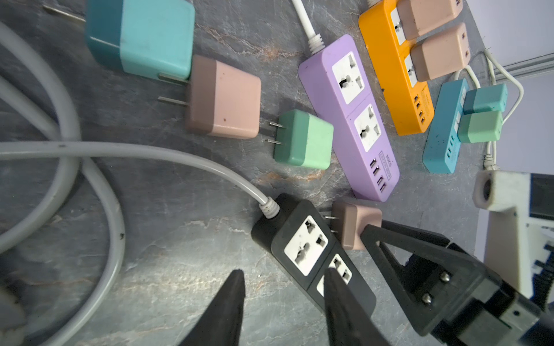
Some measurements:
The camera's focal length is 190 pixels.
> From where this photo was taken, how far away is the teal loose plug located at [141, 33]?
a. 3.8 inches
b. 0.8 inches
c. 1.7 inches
a
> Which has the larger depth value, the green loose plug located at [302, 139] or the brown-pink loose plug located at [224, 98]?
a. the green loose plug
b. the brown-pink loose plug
a
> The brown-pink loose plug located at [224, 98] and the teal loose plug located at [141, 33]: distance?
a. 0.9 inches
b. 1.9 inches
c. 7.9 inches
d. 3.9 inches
b
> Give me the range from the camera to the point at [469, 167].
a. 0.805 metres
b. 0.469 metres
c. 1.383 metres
b
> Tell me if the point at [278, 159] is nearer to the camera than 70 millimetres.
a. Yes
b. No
b
